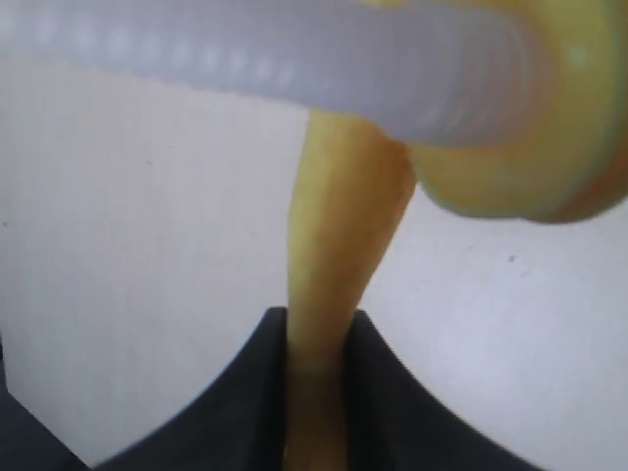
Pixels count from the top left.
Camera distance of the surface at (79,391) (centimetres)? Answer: about 47.6 centimetres
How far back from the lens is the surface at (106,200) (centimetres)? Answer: about 36.1 centimetres
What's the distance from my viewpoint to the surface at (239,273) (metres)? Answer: about 0.310 metres
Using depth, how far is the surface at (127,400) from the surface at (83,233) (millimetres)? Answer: about 158 millimetres
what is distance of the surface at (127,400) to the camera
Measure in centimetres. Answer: about 43.3 centimetres
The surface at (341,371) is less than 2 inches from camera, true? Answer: nope
